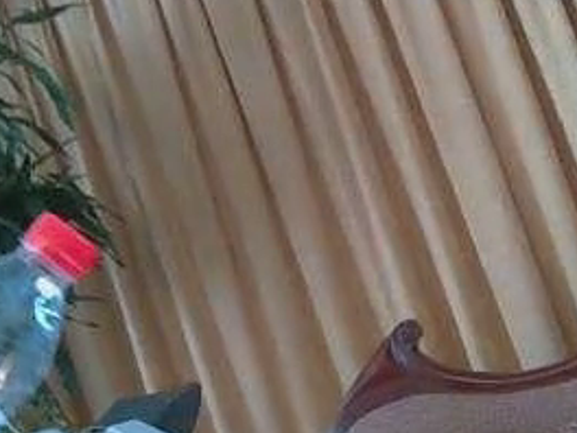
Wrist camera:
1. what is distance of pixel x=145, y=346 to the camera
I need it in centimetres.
279.0
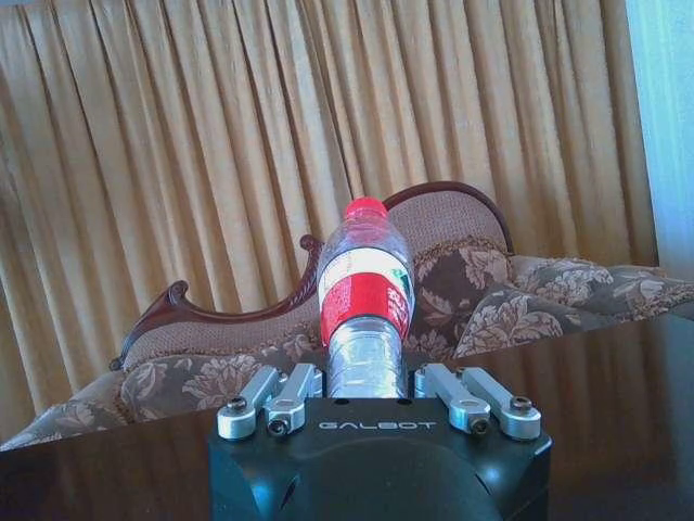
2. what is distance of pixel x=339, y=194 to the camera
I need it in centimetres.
216.5
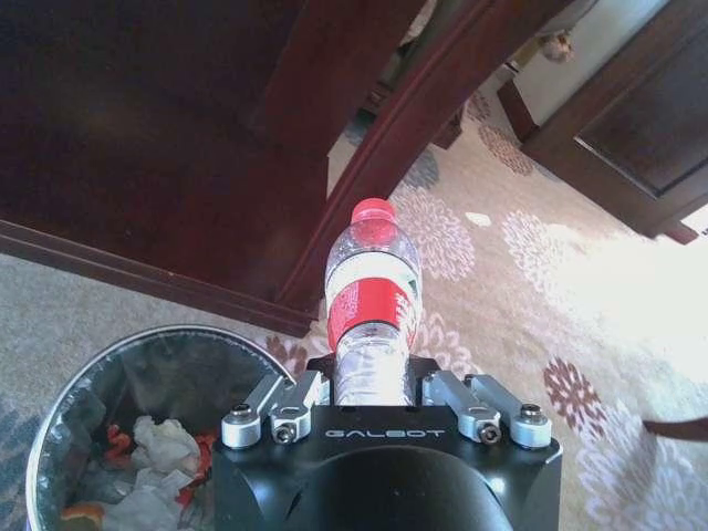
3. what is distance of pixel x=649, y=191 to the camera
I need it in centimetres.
190.3
